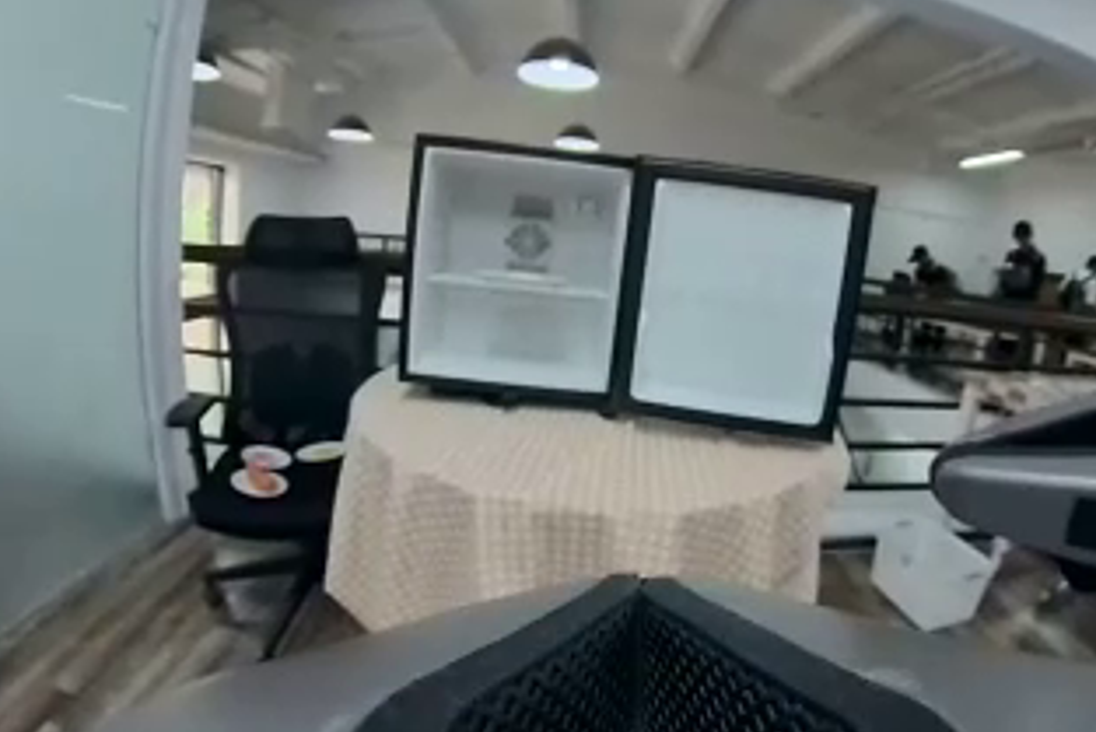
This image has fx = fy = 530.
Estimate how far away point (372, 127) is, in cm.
453.1
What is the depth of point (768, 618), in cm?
8.6
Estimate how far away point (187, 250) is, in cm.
157.6
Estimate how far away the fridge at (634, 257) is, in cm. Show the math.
Physical size ~ 44.5 cm
Endpoints: (615, 411), (646, 160)
Size in pixels = sqrt((646 - 615)**2 + (411 - 160)**2) = 253 px
Depth = focal length * physical size / size in pixels = 530 * 44.5 / 253 = 93.2 cm
